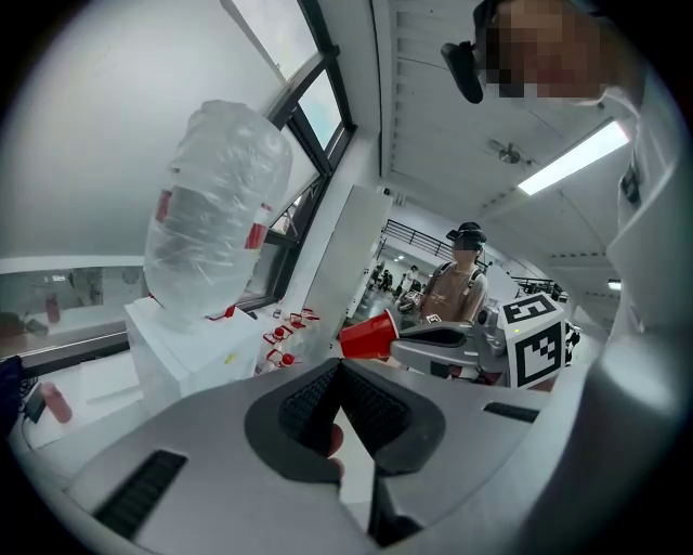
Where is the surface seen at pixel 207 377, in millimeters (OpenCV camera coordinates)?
(-276, 202, 242)

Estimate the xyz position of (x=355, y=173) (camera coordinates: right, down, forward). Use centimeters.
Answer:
(12.1, -107.5, 151.8)

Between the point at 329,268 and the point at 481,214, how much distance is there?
288.2 centimetres

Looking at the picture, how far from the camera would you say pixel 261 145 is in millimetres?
223

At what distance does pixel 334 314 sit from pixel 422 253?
270.45 inches

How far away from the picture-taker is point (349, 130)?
4.899 feet

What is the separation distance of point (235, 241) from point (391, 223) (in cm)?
777.8

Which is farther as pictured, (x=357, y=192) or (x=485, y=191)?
(x=485, y=191)

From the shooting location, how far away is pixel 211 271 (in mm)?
249

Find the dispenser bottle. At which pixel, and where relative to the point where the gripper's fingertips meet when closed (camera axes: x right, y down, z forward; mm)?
(211,214), offset (-221, -157, 102)

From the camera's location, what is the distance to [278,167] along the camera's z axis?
0.280m

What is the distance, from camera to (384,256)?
24.088ft

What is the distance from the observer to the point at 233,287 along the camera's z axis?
314mm

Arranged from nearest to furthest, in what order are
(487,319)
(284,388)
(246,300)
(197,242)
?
1. (284,388)
2. (487,319)
3. (197,242)
4. (246,300)

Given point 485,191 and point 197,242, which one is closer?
point 197,242

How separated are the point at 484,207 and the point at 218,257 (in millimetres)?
3550

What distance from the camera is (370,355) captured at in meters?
0.202

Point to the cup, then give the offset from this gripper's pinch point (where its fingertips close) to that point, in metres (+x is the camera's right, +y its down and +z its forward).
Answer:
(367, 335), offset (0.023, 0.022, 0.096)

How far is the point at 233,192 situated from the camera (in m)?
0.222
